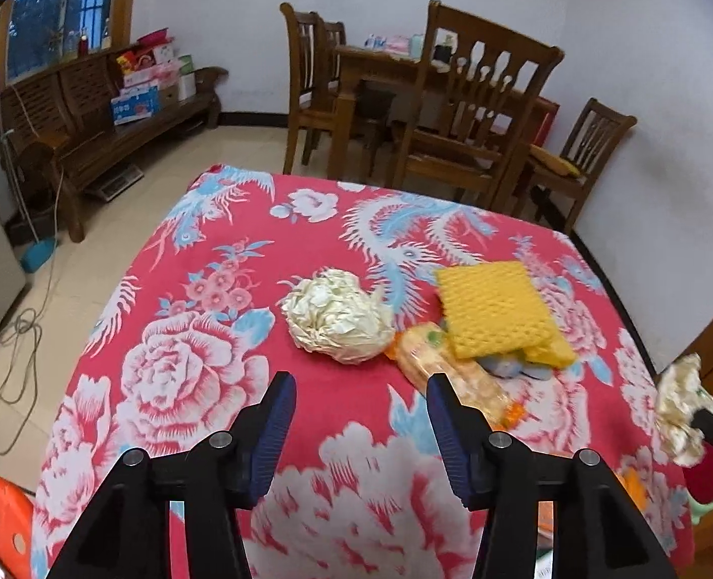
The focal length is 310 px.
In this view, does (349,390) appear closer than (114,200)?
Yes

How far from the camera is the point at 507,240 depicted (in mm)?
377

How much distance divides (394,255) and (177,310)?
0.673 ft

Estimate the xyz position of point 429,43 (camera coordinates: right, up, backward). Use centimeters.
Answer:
(19.9, 70.0, -66.3)

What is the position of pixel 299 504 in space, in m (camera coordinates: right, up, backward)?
(-0.032, -0.115, -0.137)

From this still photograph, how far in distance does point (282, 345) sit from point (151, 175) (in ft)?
6.232

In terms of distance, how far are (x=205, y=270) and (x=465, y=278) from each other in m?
0.214

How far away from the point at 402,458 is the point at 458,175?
3.260ft

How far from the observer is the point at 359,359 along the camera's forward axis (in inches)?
7.67

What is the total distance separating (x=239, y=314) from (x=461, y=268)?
17.2 centimetres

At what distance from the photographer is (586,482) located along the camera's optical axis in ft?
0.160

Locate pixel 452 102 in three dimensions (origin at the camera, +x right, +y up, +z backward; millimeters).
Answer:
(290, 580, -807)

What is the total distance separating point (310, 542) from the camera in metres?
0.122

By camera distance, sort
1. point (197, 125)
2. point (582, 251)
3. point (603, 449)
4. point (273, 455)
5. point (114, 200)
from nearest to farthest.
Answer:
1. point (273, 455)
2. point (603, 449)
3. point (114, 200)
4. point (582, 251)
5. point (197, 125)

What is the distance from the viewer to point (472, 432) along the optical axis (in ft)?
0.262

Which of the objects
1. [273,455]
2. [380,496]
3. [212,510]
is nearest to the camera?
[212,510]

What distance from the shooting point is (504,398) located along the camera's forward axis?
0.605 feet

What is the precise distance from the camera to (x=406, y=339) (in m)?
0.206

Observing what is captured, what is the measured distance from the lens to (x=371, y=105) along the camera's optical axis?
1.622 m

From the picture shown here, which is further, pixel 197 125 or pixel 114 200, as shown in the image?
pixel 197 125

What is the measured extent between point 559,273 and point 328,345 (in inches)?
13.08

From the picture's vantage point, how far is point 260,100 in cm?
209.4

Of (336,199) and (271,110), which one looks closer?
(336,199)
